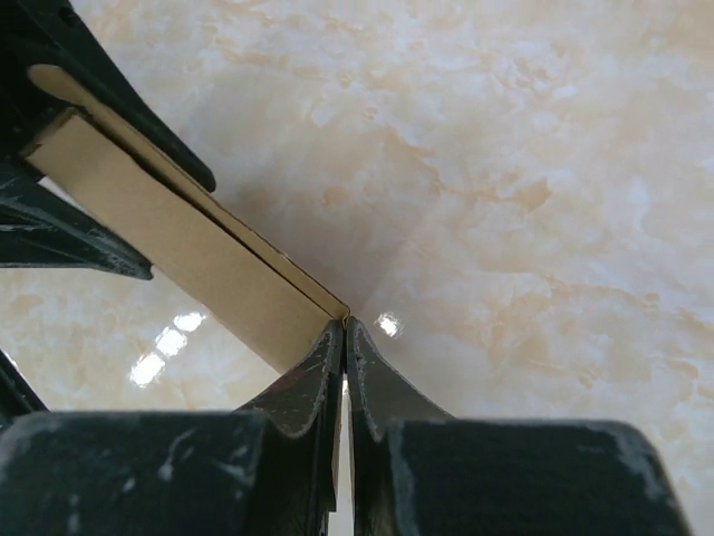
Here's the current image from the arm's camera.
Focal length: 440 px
### I'm trying to tell which is farther from the camera, point (98, 249) or point (253, 118).
point (253, 118)

### Compare the depth of point (231, 109) and point (480, 328). Which is farther?
point (231, 109)

### What is the depth value of point (542, 103)?
about 24.9 centimetres

